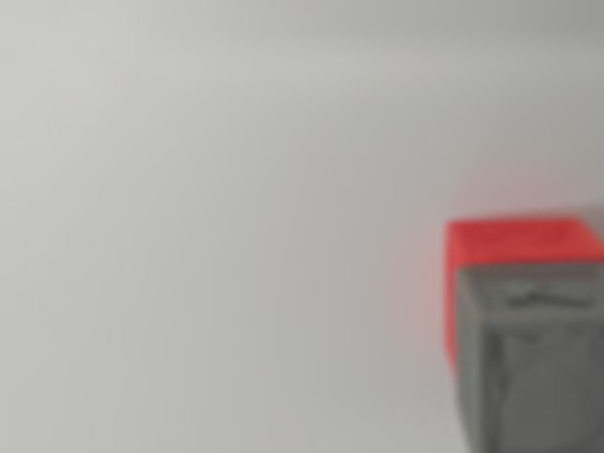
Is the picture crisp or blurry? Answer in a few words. Blurry and low-resolution
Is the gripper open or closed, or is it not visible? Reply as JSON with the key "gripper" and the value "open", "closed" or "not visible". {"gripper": "not visible"}
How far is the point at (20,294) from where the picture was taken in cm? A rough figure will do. The depth is 42 cm.
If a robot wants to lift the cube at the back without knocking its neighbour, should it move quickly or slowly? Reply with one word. Slowly
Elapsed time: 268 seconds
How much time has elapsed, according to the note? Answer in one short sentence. The elapsed time is 268 seconds.
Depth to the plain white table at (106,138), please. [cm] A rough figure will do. Roughly 40 cm.
